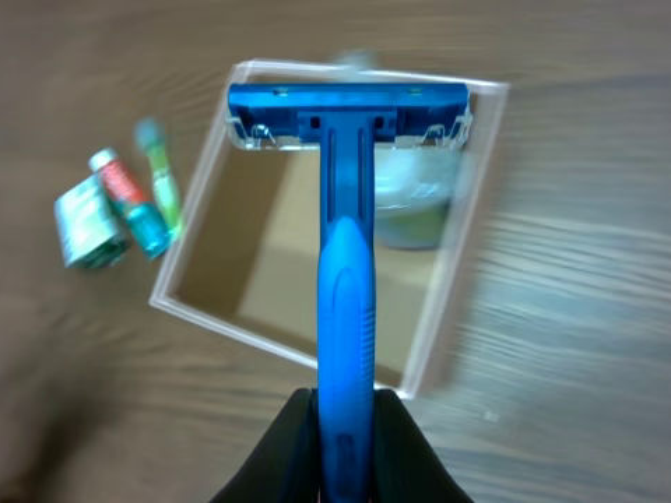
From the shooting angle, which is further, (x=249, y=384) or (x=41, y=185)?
(x=41, y=185)

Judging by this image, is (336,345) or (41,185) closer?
(336,345)

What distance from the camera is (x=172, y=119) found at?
49.5 cm

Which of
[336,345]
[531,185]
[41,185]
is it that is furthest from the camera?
[41,185]

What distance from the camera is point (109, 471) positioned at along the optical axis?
421 millimetres

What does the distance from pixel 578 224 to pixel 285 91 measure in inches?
11.63

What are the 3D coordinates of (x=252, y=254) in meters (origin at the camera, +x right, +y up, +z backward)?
(-0.074, -0.003, -0.405)

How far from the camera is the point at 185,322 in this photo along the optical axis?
42.9 cm

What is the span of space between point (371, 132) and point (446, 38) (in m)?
0.356

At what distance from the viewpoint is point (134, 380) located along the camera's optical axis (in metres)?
0.433

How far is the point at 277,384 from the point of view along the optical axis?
0.379 metres

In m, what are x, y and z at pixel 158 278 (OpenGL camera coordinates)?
(-0.175, -0.027, -0.451)

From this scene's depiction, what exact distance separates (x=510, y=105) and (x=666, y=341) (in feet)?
0.667

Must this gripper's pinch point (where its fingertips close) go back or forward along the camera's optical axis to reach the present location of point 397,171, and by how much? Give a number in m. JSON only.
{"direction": "forward", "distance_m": 0.155}

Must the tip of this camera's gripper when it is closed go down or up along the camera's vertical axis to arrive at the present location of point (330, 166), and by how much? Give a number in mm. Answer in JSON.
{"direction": "up", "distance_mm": 51}

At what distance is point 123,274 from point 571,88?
445 mm

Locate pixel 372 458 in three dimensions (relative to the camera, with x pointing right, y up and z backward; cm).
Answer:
(0.7, -3.7, -8.0)

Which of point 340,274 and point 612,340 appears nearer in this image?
point 340,274

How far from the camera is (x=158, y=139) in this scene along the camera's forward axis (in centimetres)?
49.5

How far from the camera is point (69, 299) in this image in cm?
48.9

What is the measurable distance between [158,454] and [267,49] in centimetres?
40.6

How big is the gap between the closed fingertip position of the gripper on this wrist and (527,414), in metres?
0.261

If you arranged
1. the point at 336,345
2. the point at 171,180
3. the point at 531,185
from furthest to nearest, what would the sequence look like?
the point at 171,180
the point at 531,185
the point at 336,345

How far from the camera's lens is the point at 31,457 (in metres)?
0.459

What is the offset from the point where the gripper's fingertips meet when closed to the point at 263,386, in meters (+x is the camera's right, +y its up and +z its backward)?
(-0.061, -0.079, -0.289)

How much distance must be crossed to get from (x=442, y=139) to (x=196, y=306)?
0.284 m

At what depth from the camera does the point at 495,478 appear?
1.001 ft
